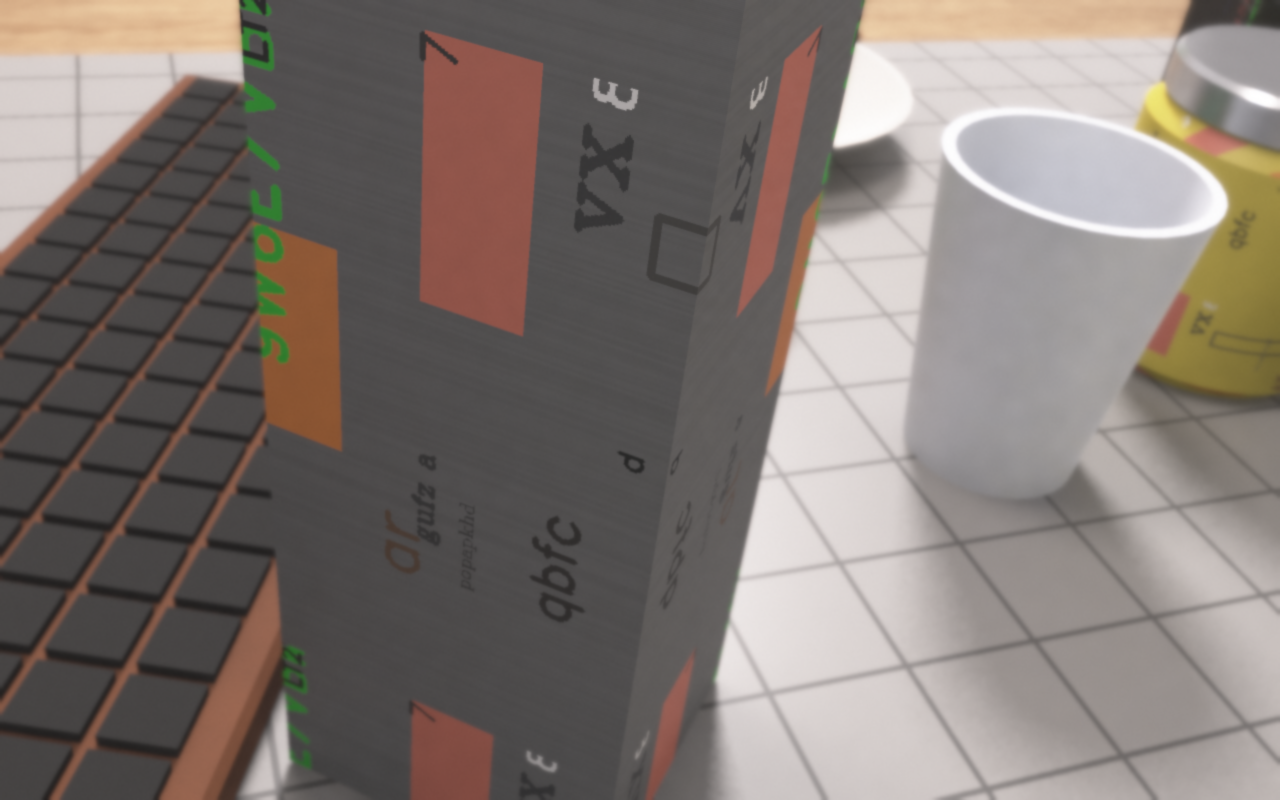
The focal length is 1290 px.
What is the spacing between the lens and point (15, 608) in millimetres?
269

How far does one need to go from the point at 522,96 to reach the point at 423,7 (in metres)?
0.017

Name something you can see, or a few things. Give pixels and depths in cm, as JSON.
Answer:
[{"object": "cup", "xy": [1043, 290], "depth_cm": 31.8}]

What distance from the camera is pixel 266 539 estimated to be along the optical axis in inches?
11.57

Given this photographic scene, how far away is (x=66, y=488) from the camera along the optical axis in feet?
0.983

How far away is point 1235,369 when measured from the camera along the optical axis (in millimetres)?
409

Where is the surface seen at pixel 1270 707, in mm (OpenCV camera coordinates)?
(152, 74, 311)

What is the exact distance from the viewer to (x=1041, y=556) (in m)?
0.347

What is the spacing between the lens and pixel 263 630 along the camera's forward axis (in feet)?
0.904

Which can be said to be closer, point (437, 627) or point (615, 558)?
point (615, 558)

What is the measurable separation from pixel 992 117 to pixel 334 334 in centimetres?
22.4

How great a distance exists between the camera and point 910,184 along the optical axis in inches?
20.76

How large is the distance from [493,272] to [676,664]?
0.317 ft

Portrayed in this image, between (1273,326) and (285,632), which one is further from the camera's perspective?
(1273,326)

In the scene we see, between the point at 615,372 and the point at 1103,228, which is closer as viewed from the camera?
the point at 615,372

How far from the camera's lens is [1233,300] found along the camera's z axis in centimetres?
39.6

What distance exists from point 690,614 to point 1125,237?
0.146 m

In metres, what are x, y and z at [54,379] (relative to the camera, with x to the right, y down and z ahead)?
(-0.153, -0.005, 0.337)
